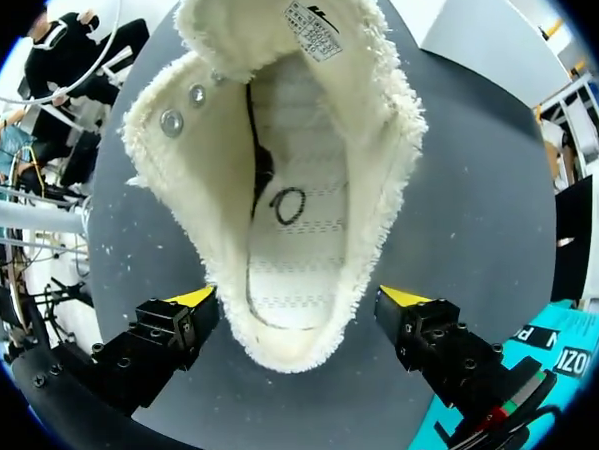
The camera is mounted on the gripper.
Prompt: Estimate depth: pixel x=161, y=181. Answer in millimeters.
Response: Approximately 62mm.

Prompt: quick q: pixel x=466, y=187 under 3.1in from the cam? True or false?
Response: False.

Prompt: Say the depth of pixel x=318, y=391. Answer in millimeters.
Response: Approximately 139mm.

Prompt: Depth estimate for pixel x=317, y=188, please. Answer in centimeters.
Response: Approximately 13.7cm.

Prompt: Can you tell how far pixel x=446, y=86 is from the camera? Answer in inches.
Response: Approximately 6.0in.

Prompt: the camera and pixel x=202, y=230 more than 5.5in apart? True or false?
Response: False.

